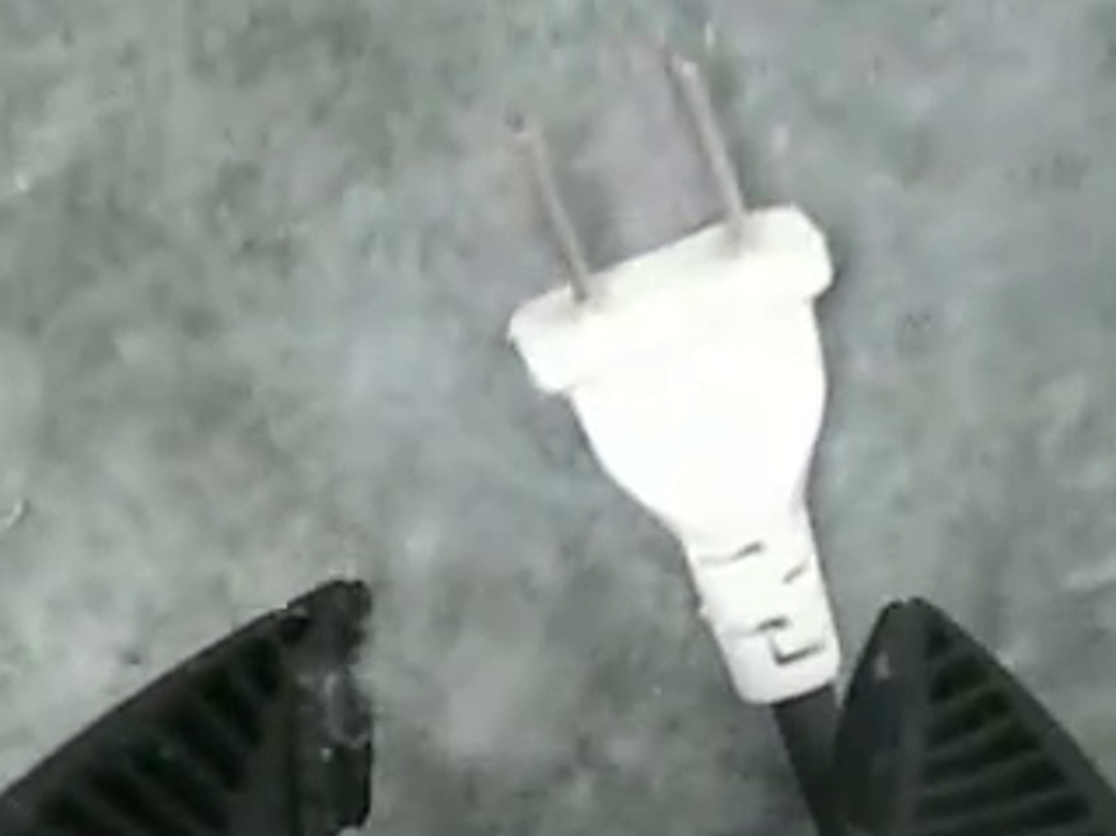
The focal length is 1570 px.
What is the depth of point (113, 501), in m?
0.13
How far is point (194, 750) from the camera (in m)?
0.10
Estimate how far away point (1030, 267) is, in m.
0.13
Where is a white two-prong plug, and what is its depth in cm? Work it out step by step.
Location: (683, 369)
Edges: (599, 463), (818, 319)
Apparent span = sqrt((818 - 599)^2 + (463 - 319)^2) = 262 px
Actual span: about 2.1 cm
Distance = focal length * actual span / apparent span = 1570 * 2.1 / 262 = 12.6 cm
